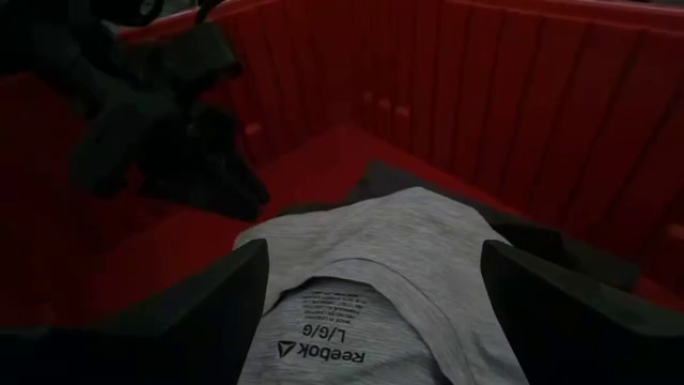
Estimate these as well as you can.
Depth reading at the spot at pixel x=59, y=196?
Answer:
approx. 33.4 centimetres
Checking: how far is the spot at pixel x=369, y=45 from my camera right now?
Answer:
approx. 42.4 centimetres
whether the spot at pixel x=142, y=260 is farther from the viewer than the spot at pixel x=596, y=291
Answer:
yep
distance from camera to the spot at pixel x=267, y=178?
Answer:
approx. 45.5 centimetres
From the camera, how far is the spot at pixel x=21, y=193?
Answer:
approx. 30.9 centimetres
